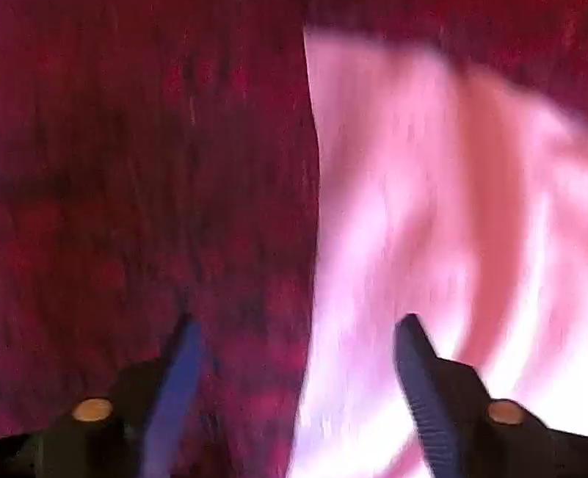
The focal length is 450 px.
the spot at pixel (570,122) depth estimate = 197 millimeters
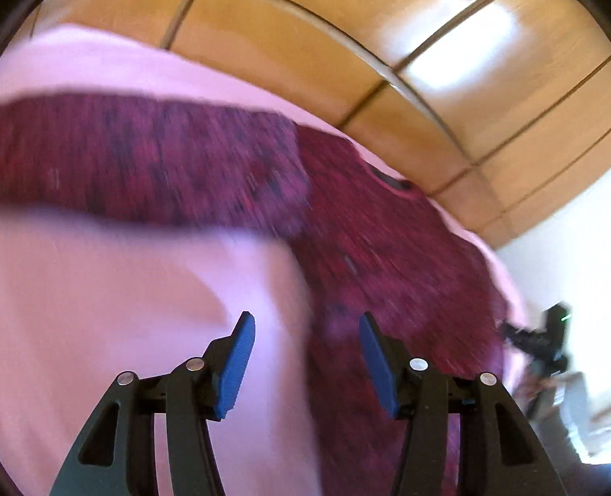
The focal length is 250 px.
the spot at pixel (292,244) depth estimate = 194 millimeters
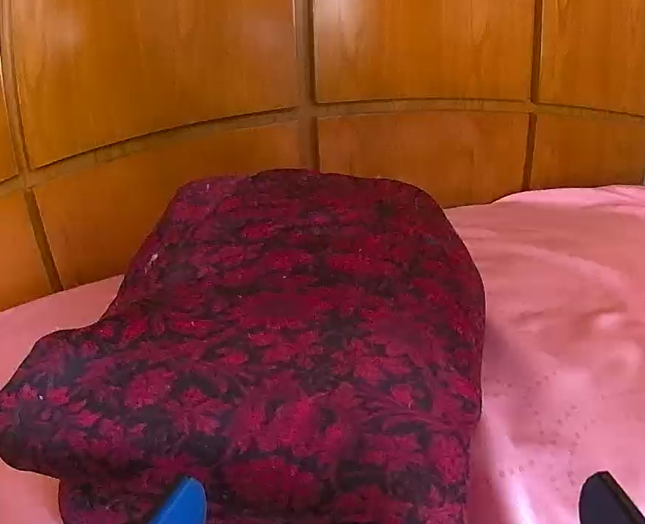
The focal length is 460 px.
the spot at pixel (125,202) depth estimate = 568 millimeters
